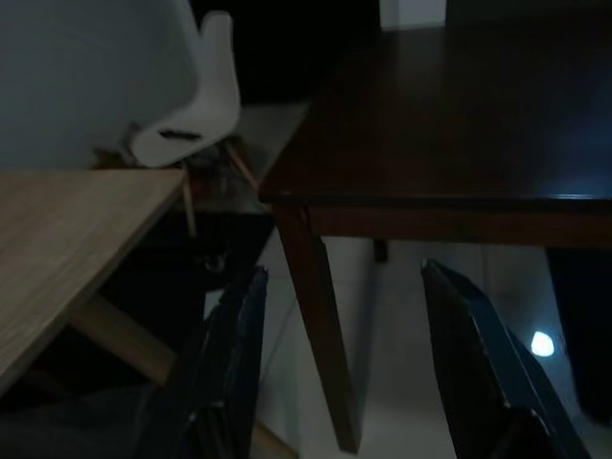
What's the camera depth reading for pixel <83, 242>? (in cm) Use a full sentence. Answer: The camera sees pixel <83, 242> at a depth of 36.8 cm.
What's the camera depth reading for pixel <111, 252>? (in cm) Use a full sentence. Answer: The camera sees pixel <111, 252> at a depth of 35.0 cm.
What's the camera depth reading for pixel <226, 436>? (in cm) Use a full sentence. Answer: The camera sees pixel <226, 436> at a depth of 6.8 cm.
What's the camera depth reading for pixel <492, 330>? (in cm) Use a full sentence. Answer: The camera sees pixel <492, 330> at a depth of 7.6 cm.
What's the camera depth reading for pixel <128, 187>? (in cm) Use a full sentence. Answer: The camera sees pixel <128, 187> at a depth of 42.7 cm.
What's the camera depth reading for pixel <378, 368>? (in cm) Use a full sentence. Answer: The camera sees pixel <378, 368> at a depth of 90.7 cm.
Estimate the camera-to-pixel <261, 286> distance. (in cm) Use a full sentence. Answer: From the viewpoint of this photo, pixel <261, 286> is 10.1 cm away.
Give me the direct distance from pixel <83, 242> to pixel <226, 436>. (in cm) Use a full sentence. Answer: Pixel <83, 242> and pixel <226, 436> are 35.5 cm apart.
